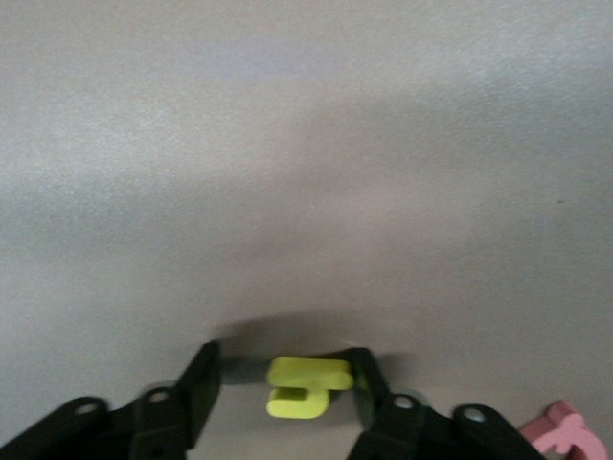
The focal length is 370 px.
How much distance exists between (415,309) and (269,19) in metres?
0.116

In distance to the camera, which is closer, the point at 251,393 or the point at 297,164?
the point at 297,164

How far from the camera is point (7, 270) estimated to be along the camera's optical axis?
15.1 centimetres

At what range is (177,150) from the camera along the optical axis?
0.135 m

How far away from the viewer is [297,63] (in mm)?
125

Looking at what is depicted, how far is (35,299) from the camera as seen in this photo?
6.04 inches

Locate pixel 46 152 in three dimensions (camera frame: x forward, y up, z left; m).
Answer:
(0.138, 0.030, 0.099)

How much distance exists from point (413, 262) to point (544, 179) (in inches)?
2.12

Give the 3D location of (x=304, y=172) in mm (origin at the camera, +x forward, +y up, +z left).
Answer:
(134, 22, 2)

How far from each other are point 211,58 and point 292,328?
104mm

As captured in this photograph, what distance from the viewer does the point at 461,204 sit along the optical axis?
134 mm

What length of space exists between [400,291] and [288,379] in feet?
0.184

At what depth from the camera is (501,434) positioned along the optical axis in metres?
0.097

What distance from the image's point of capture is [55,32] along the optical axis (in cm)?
12.8

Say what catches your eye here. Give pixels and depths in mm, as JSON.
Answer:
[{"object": "small yellow foam y-like letter", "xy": [305, 387], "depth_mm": 147}]

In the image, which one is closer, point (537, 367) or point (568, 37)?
point (568, 37)

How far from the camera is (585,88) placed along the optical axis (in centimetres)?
12.2
